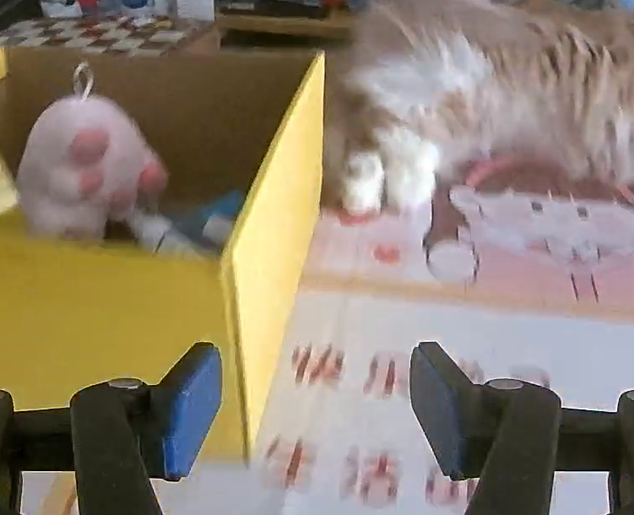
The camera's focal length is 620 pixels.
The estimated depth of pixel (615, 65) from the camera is 45.0 cm.
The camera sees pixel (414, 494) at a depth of 26.1 cm.
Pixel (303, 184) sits 34.3 cm from the camera.
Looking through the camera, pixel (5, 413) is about 8.3 cm away.
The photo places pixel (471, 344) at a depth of 33.5 cm.
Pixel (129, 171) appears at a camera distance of 35.9 cm.
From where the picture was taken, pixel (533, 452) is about 7.4 cm away.
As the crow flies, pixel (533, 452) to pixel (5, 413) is 7.3 cm.
